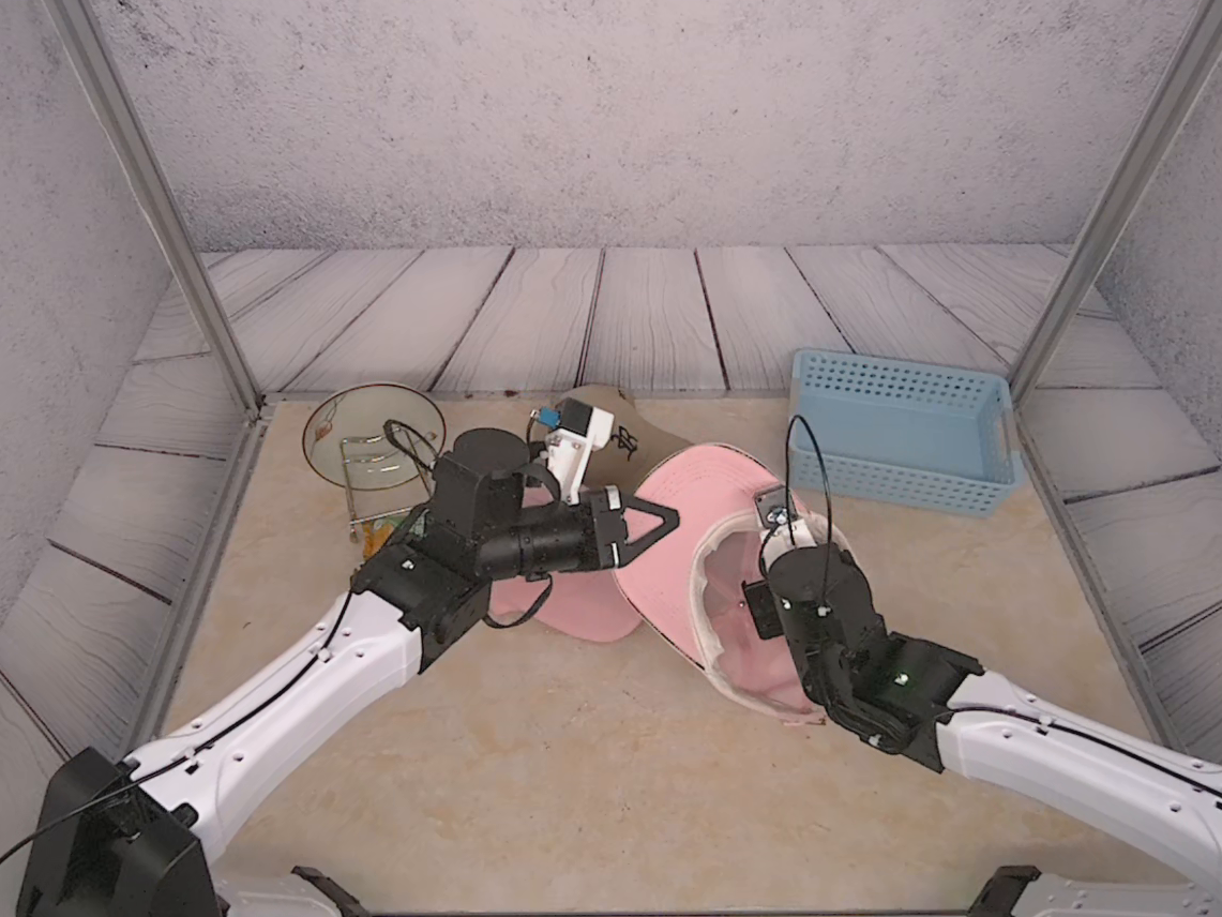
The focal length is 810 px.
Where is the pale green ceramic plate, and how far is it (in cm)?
(345, 439), 100.6 cm
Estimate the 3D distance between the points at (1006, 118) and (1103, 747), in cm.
74.5
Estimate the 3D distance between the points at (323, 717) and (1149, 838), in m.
0.49
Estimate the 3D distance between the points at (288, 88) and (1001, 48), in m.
0.80
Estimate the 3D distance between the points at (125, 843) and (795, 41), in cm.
93.4
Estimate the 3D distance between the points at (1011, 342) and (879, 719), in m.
0.83
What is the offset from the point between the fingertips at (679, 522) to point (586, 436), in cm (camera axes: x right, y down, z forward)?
-8.2, -7.5, -3.2
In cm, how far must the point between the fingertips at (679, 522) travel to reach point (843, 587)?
17.0
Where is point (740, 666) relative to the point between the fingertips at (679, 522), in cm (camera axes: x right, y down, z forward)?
6.7, 14.7, 7.3
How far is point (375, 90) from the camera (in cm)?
92.2
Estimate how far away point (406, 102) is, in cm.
93.1
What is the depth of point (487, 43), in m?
0.89
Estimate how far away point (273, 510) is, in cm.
111.0
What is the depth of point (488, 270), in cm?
110.4
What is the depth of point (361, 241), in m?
1.07
